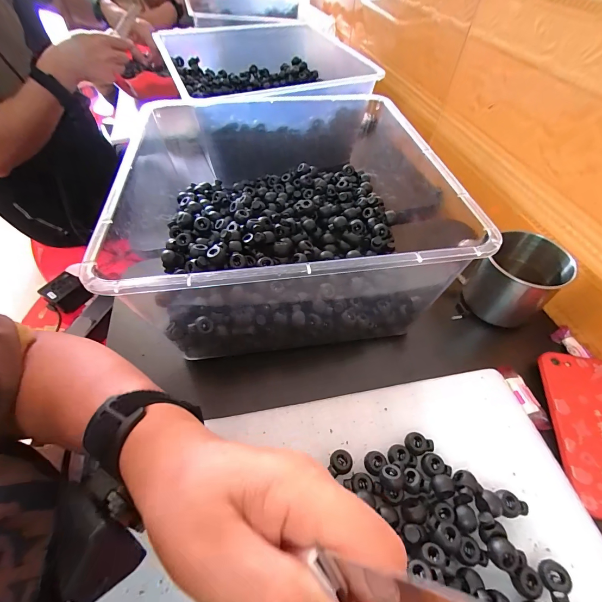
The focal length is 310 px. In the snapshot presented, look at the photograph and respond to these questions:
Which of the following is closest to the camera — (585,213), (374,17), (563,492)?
(563,492)

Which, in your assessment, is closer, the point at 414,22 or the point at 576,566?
the point at 576,566

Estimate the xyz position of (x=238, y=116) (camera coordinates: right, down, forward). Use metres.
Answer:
(-0.084, -0.249, 0.418)

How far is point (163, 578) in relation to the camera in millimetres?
210

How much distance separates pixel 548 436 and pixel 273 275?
284 millimetres

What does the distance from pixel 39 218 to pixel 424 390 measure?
85.7 centimetres

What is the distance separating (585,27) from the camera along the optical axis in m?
0.291

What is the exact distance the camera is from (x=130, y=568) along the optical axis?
15.7 cm

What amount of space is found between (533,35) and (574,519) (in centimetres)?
47.0

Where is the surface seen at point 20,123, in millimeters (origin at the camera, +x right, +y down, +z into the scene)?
(-504, -319, 556)

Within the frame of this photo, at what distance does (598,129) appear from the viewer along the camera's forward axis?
288mm

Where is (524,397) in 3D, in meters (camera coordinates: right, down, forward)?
(0.212, 0.091, 0.294)

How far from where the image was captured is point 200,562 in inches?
4.13

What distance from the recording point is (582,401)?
28.5 centimetres

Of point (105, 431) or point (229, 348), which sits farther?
point (229, 348)

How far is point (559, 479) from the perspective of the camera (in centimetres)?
25.1

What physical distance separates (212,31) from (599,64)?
0.551 meters

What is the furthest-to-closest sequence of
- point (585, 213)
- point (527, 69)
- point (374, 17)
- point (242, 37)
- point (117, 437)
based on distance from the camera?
point (374, 17), point (242, 37), point (527, 69), point (585, 213), point (117, 437)

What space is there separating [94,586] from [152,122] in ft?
2.245

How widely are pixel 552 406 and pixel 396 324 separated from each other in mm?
155

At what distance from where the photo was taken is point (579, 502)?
242mm

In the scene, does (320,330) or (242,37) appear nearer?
(320,330)

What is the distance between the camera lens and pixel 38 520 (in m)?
0.201
